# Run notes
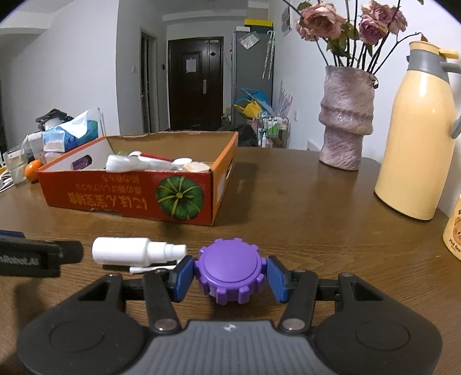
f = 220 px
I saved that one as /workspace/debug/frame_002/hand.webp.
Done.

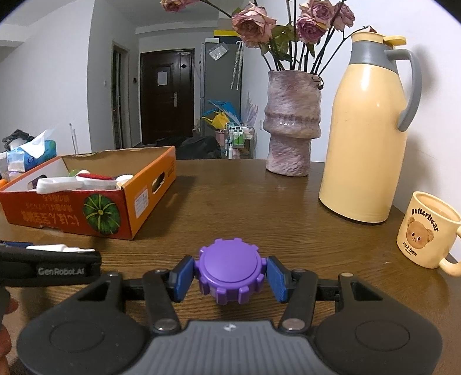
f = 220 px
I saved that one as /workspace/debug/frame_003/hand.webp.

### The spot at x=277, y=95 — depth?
17.1 inches

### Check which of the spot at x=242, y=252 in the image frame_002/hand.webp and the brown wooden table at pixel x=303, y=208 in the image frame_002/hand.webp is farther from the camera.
the brown wooden table at pixel x=303, y=208 in the image frame_002/hand.webp

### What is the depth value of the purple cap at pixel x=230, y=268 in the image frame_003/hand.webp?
5.1 inches

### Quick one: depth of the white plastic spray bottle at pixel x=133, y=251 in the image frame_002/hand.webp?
7.1 inches

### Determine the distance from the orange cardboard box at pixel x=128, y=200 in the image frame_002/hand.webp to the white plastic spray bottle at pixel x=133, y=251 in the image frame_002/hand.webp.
3.9 inches

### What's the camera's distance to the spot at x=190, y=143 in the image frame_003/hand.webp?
60.5 inches

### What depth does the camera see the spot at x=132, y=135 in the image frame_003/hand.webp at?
158.2 inches

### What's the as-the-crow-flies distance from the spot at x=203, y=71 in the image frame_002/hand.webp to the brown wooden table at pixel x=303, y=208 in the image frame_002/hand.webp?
181.6 inches

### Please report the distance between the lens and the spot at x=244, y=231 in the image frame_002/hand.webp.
10.0 inches

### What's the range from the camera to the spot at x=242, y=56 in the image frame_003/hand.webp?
101.5 inches

